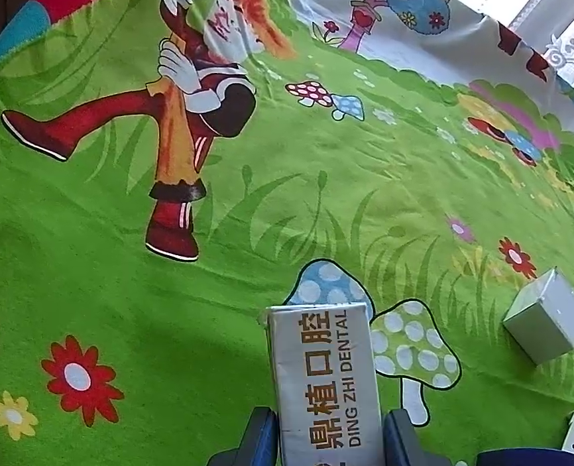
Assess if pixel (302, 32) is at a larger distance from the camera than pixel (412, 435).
yes

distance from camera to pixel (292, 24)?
0.358 m

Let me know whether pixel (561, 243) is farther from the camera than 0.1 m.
yes

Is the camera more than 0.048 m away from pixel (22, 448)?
yes

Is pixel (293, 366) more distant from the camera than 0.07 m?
yes

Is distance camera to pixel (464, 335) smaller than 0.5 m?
yes

